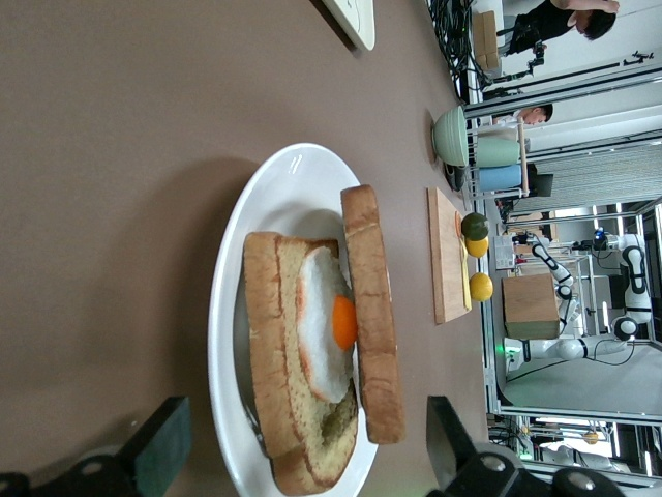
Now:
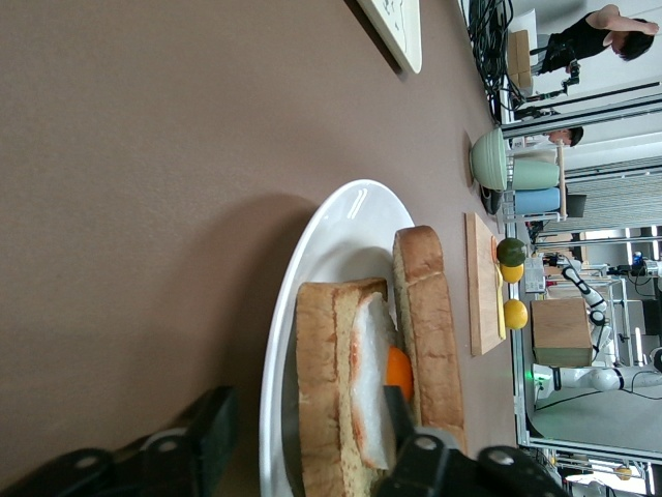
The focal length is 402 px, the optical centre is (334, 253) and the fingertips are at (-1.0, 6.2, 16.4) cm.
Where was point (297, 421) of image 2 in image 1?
[248, 354]
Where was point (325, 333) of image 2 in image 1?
[269, 274]
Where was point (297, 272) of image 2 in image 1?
[240, 221]
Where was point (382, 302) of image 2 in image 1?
[331, 257]
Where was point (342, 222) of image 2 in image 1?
[289, 182]
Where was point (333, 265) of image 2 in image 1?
[285, 224]
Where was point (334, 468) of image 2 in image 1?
[281, 392]
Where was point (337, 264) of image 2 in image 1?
[289, 223]
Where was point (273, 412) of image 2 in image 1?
[222, 338]
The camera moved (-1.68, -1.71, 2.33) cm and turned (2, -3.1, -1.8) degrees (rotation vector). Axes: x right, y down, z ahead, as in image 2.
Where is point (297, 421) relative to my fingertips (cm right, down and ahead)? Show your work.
Match in image 1: (248, 354)
Lens distortion: small
Corrected for the turn = (248, 354) rotated by (-2, 3.1, 1.8) degrees = (266, 366)
Parallax in y = 366 - 421 = -55 px
Pixels from centre = 366 - 253 = 113 px
Depth = (focal length * move down - pixels from centre * move ahead) / parallax = (402 * (-1.71) - 113 * 2.33) / (-55) = (-687.42 - 263.29) / (-55) = -950.71 / (-55) = 17.3 cm
Right of the camera = (x - centre x) * depth / focal length = (297 - 334) * 17.3 / 402 = -1.6 cm
Down from the camera = (y - centre y) * depth / focal length = (421 - 253) * 17.3 / 402 = 7.2 cm
Offset = (right, down, depth) - fingertips = (-1.6, 7.2, 17.3) - (-1.0, 6.2, 16.4) = (-0.6, 1.0, 0.9) cm
Would the fingertips close on that exact spot? maybe
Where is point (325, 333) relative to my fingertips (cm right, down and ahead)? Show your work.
Match in image 1: (269, 274)
Lens distortion: small
Corrected for the turn = (269, 274) rotated by (-2, 3.1, 1.8) degrees = (290, 286)
Parallax in y = 286 - 333 = -47 px
Pixels from centre = 286 - 253 = 33 px
Depth = (focal length * move down - pixels from centre * move ahead) / parallax = (402 * (-1.71) - 33 * 2.33) / (-47) = (-687.42 - 76.89) / (-47) = -764.31 / (-47) = 16.3 cm
Right of the camera = (x - centre x) * depth / focal length = (325 - 334) * 16.3 / 402 = -0.4 cm
Down from the camera = (y - centre y) * depth / focal length = (333 - 253) * 16.3 / 402 = 3.2 cm
Offset = (right, down, depth) - fingertips = (-0.4, 3.2, 16.3) - (-1.0, 6.2, 16.4) = (0.6, -3.0, -0.1) cm
Would the fingertips close on that exact spot? no
